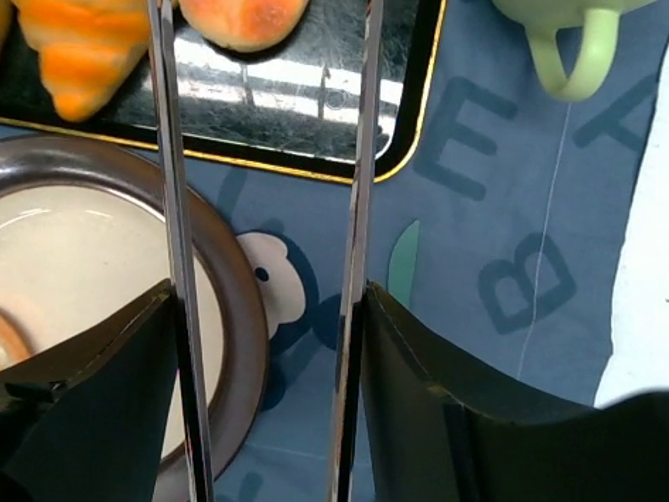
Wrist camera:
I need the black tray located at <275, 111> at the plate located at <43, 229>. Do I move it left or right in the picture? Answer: Left
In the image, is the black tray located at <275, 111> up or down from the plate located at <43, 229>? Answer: Up
